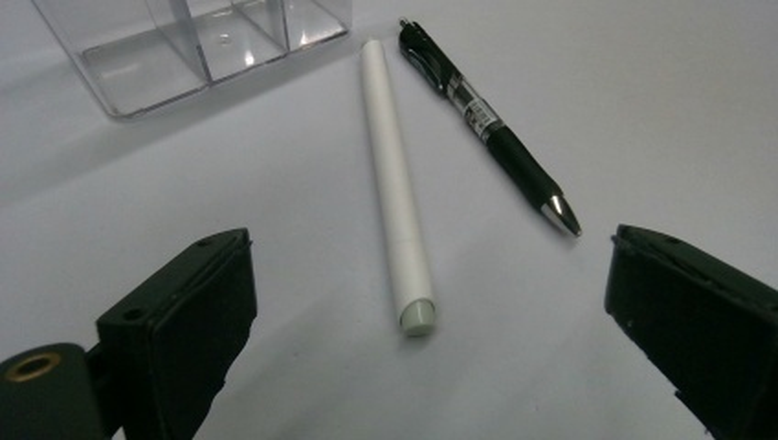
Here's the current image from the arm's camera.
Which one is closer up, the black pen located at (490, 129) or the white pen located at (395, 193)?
white pen

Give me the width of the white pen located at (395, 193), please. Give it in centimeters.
1

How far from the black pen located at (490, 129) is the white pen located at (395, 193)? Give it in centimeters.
6

